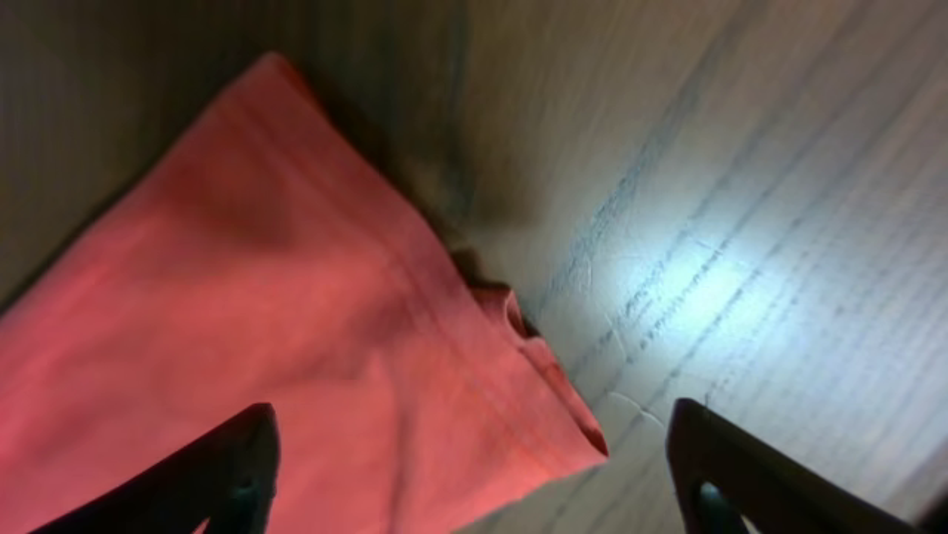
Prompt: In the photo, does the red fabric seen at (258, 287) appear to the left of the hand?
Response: yes

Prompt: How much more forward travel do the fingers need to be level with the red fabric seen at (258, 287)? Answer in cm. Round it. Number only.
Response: 6

